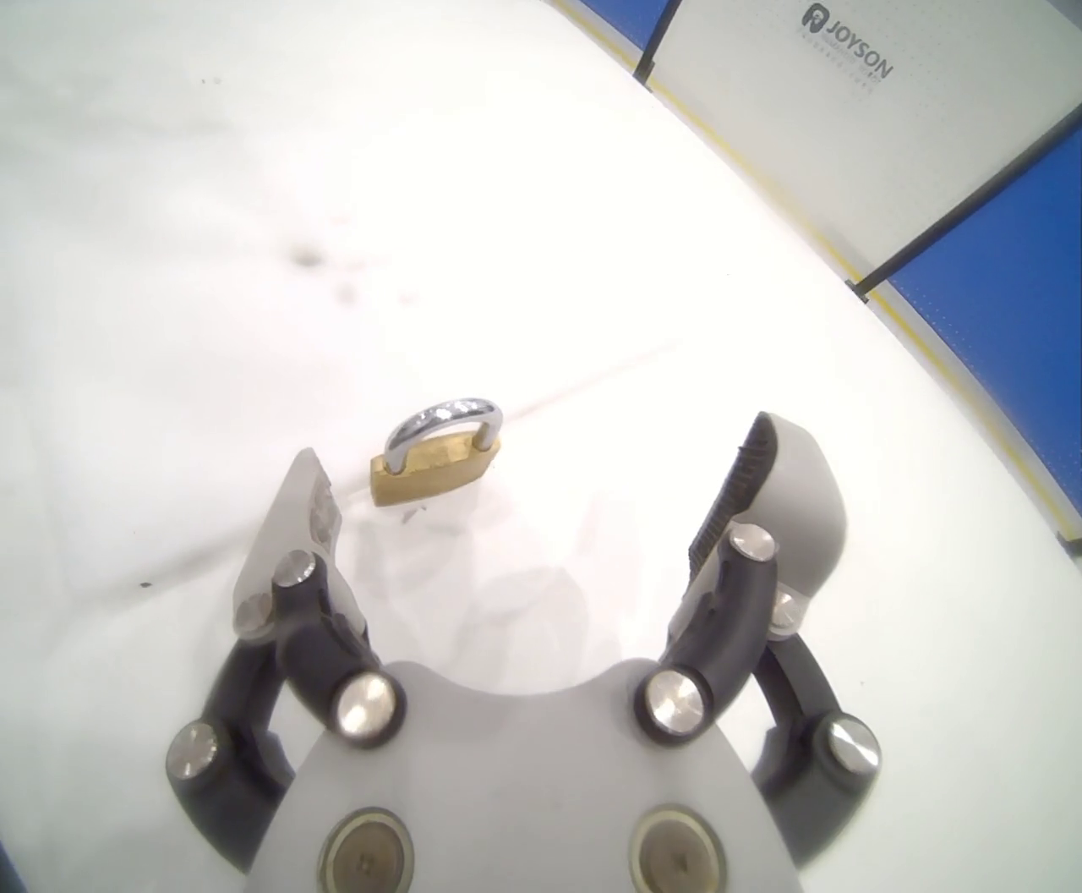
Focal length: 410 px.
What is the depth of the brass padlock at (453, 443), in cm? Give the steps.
Physical span ≈ 4.5 cm
Edges: (370, 473), (501, 427)
Apparent span = √((501 - 370)² + (473 - 427)²) = 139 px
Depth = focal length · physical span / apparent span = 410 · 4.5 / 139 = 13.3 cm
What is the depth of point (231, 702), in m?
0.071
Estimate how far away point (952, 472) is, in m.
0.305
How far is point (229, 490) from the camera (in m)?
0.146
